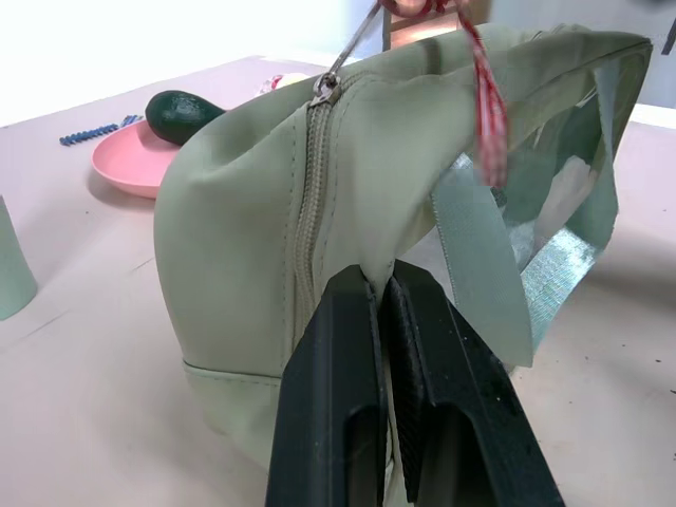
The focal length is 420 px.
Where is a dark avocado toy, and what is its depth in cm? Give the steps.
Position in the image: (181, 112)
Opposite edges: (153, 132), (199, 96)
Apparent size = sqrt((199 - 153)^2 + (132 - 96)^2) = 58 px
True size: about 6.2 cm
Distance = focal length * true size / apparent size = 420 * 6.2 / 58 = 44.9 cm
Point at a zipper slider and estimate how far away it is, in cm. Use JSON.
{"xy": [325, 88], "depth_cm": 10.6}
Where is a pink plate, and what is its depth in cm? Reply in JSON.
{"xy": [128, 161], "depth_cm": 42.7}
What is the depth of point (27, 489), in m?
0.17
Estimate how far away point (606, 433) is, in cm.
19.6
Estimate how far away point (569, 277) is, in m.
0.20
